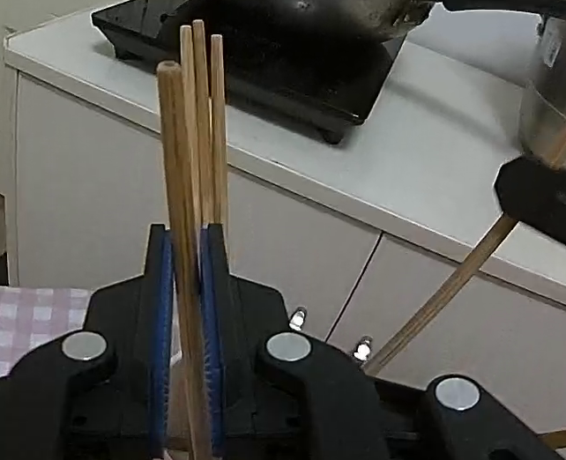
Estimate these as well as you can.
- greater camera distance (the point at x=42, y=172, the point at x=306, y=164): the point at x=42, y=172
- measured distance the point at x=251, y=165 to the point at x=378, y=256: 12.9 cm
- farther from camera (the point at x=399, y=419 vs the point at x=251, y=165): the point at x=251, y=165
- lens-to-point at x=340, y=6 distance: 47.3 cm
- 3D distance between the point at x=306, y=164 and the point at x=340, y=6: 15.7 cm
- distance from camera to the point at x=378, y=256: 44.8 cm
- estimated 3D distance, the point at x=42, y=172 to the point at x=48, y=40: 13.9 cm
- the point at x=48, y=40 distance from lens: 49.7 cm
